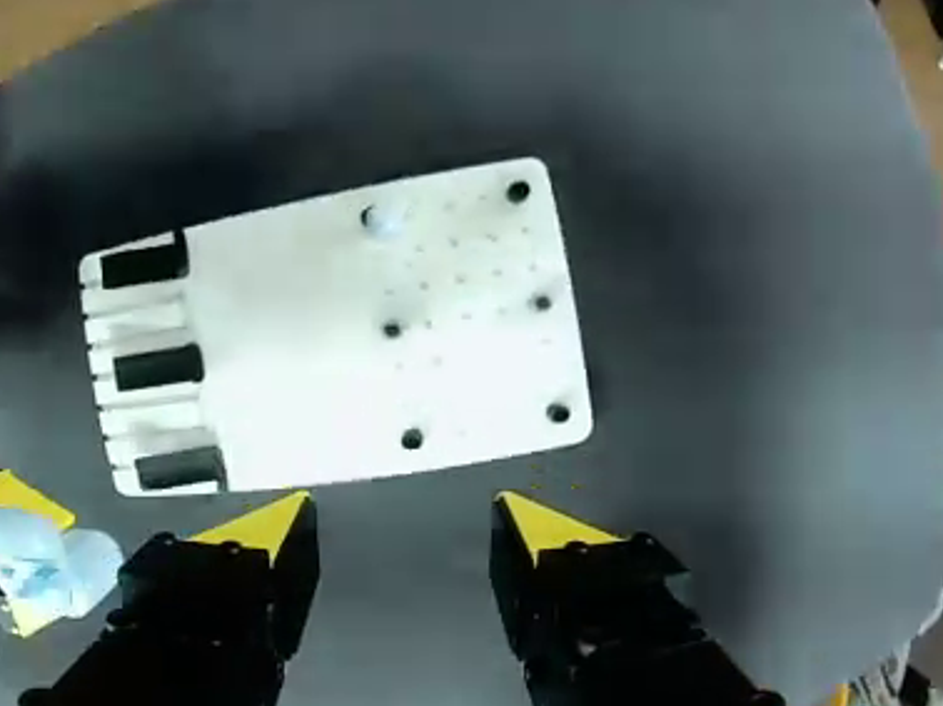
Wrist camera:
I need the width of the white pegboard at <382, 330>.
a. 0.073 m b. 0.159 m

b. 0.159 m

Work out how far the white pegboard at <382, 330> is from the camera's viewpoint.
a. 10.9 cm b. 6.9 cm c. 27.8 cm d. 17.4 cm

c. 27.8 cm

